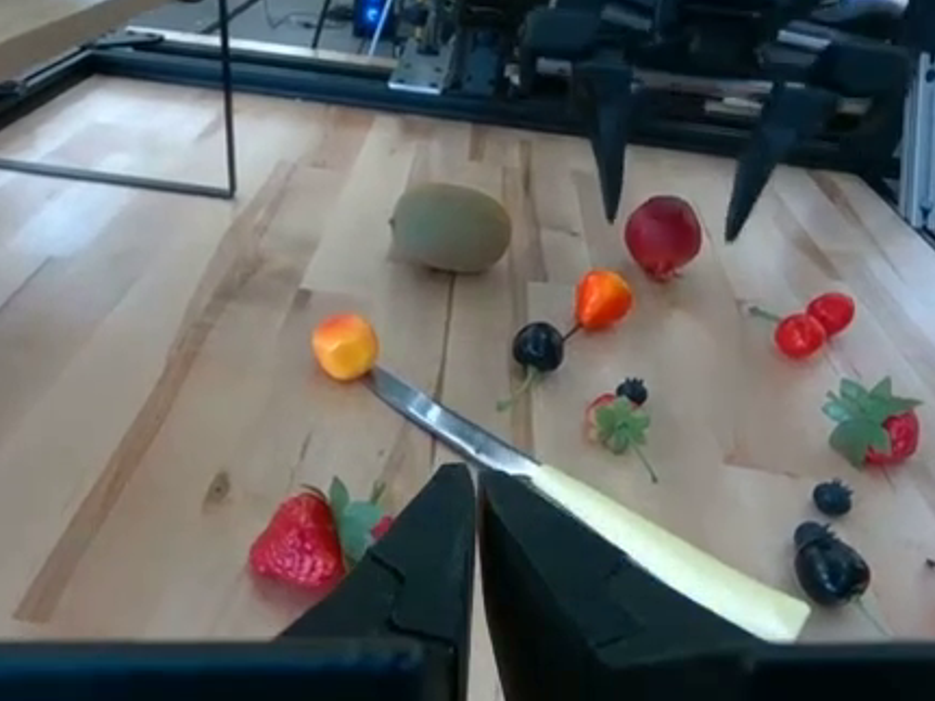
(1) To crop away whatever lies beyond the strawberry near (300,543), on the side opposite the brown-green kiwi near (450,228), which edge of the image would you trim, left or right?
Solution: Left
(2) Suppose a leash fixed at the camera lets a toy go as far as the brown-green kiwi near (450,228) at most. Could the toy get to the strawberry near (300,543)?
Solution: Yes
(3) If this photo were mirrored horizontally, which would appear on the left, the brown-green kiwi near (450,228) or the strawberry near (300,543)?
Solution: The brown-green kiwi
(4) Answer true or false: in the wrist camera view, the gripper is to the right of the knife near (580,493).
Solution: False
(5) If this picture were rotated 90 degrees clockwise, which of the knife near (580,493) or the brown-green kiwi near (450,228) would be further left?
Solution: The knife
